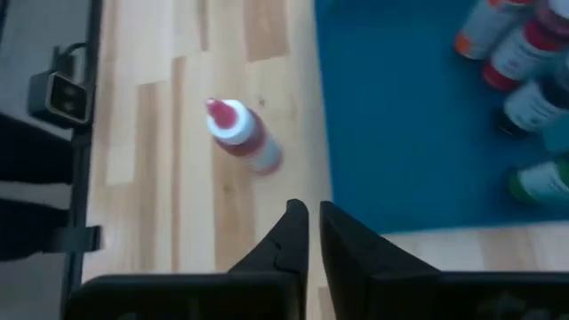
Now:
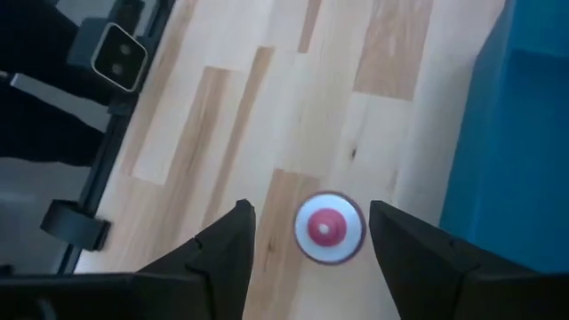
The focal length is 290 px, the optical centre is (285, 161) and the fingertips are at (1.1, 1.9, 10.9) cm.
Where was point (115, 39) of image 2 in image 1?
[60, 84]
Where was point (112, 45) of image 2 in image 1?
[59, 89]
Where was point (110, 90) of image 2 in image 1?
[68, 124]
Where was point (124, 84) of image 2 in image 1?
[77, 117]
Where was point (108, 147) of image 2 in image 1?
[79, 173]
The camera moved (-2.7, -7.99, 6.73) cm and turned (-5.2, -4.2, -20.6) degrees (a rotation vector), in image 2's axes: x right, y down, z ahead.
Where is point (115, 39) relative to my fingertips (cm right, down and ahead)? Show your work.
Same point in image 1: (60, 84)
Lens distortion: small
Without the rotation = (60, 84) rotated by (5.2, 4.2, 20.6) degrees = (129, -11)
Disparity in y = -11 - 39 = -50 px
Pixels from centre = -11 - 161 = -172 px
Depth = (focal length × move down - pixels from centre × move ahead) / disparity = (290 × (-7.99) - (-172) × 6.73) / (-50) = (-2317.1 - (-1157.56)) / (-50) = -1159.54 / (-50) = 23.2 cm
Right of the camera ≈ -13.8 cm
Down from the camera ≈ -9.9 cm
From the fingertips = (right, down, depth) - fingertips = (-13.8, -9.9, 23.2) - (1.1, 1.9, 10.9) = (-14.9, -11.8, 12.3) cm
Between the fingers? no
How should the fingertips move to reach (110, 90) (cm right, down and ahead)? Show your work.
Same point in image 1: (68, 124)
Lens distortion: small
Without the rotation = (68, 124) rotated by (5.2, 4.2, 20.6) degrees = (124, 31)
Disparity in y = 31 - 90 = -59 px
Pixels from centre = 31 - 161 = -130 px
Depth = (focal length × move down - pixels from centre × move ahead) / disparity = (290 × (-7.99) - (-130) × 6.73) / (-59) = (-2317.1 - (-874.9)) / (-59) = -1442.2 / (-59) = 24.4 cm
Right of the camera ≈ -14.9 cm
Down from the camera ≈ -6.1 cm
From the fingertips = (right, down, depth) - fingertips = (-14.9, -6.1, 24.4) - (1.1, 1.9, 10.9) = (-16.0, -8.0, 13.5) cm
Between the fingers? no
